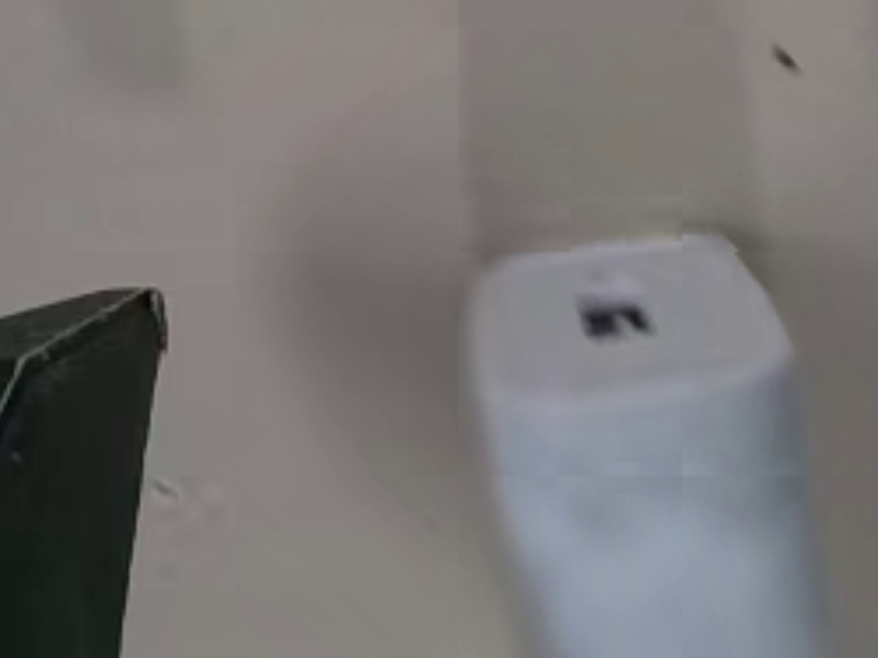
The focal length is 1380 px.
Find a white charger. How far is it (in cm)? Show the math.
Position in the image: (634, 362)
Endpoints: (532, 636), (816, 594)
Size in the image = √((816 − 532)² + (636 − 594)²) = 287 px
True size ≈ 2.4 cm
Distance = focal length × true size / size in the image = 1380 × 2.4 / 287 = 11.5 cm
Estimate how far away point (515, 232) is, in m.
0.138
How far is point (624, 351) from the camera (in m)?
0.116
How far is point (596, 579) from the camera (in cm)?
11.0
